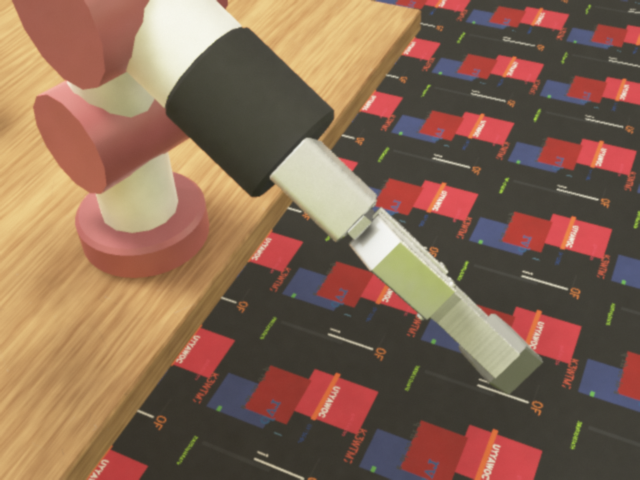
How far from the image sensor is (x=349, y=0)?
1.059 m

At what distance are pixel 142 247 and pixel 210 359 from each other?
94.5 cm

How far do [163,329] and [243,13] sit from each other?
525 millimetres

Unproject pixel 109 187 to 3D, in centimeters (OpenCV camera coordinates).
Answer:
(-16.6, -4.1, 64.3)

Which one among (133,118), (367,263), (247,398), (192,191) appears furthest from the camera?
(247,398)

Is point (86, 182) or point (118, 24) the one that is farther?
point (86, 182)

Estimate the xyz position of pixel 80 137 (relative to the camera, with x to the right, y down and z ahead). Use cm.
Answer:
(-17.9, -7.7, 61.1)

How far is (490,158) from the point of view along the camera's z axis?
2.026 meters

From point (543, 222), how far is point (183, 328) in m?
1.333

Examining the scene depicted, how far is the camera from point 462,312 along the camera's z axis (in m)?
0.457

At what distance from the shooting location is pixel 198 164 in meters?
0.822

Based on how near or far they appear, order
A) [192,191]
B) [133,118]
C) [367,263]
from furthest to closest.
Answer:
[192,191], [133,118], [367,263]

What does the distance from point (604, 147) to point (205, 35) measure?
176.9 cm

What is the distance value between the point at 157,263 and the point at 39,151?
241 mm

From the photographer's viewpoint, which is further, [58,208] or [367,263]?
[58,208]

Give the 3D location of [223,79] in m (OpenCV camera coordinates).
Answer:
(-0.053, -0.089, 0.451)

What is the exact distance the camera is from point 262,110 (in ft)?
1.482

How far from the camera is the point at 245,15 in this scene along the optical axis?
104.0cm

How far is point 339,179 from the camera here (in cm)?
44.2

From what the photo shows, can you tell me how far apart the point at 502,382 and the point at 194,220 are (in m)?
0.332

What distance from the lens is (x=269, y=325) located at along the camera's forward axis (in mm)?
1659

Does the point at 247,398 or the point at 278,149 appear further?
the point at 247,398

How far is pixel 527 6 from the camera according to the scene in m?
2.573
